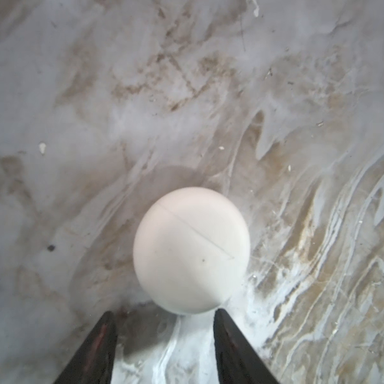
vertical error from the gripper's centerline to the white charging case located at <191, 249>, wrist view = up: 1.4 in
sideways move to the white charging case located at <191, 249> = right: 0.5 in
